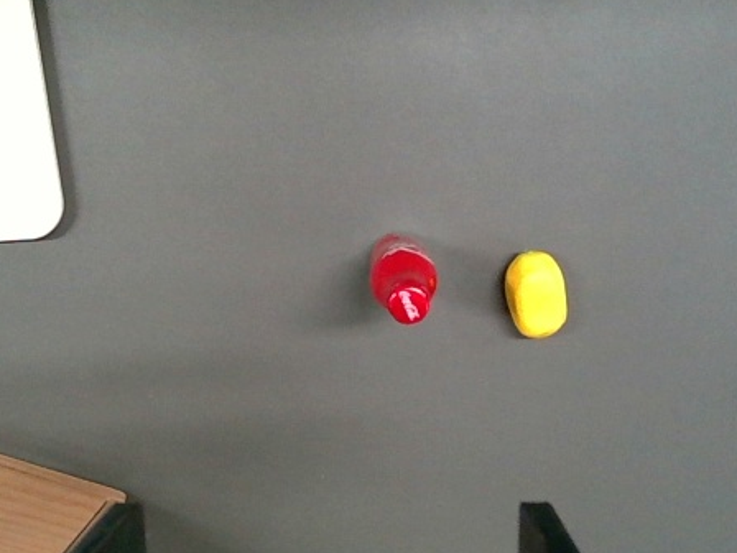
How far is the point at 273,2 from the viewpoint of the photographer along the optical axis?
55.9 cm

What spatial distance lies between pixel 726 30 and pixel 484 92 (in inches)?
8.71

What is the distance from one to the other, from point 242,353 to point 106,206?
18.8 centimetres

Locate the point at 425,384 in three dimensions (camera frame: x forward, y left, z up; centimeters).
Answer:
(62.6, -5.6, -10.7)

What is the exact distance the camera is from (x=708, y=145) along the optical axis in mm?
587

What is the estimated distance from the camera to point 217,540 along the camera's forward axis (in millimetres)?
657

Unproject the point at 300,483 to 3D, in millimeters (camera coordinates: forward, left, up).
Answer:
(645, 70, -213)

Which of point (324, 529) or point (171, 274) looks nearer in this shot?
point (171, 274)

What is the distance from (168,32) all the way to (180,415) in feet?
1.186

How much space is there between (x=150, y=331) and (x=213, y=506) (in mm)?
195

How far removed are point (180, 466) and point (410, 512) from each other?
0.242 metres

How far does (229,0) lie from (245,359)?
0.328 meters

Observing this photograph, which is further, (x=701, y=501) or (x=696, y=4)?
(x=701, y=501)

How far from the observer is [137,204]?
59.0 centimetres

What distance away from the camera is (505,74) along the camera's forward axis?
0.573 metres

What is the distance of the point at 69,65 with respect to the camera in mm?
566

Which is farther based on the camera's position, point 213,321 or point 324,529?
point 324,529

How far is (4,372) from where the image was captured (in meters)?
0.619

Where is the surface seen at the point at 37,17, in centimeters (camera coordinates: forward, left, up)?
(55.7, 29.1, 22.7)

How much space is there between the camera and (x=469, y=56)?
56.9cm

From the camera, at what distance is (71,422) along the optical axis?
63.0cm
